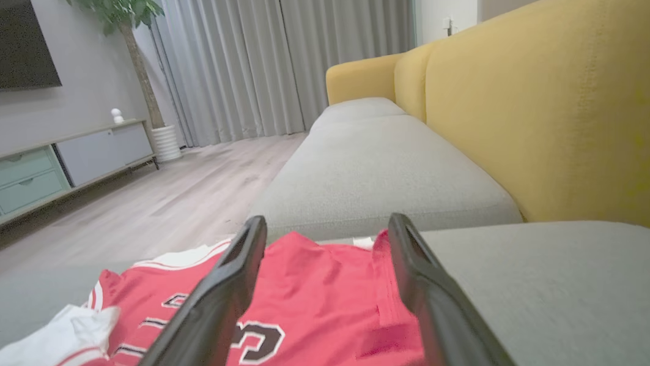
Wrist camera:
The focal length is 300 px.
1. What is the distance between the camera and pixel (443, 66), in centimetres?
It's about 114.8 centimetres away.
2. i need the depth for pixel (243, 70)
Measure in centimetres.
Maybe 358.5 centimetres.
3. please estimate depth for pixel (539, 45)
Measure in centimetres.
It's about 51.3 centimetres away.
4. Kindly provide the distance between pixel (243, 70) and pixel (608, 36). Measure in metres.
They're about 3.625 metres apart.
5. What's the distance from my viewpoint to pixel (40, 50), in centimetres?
Somewhere near 216.3 centimetres.
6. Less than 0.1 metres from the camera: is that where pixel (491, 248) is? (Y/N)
N
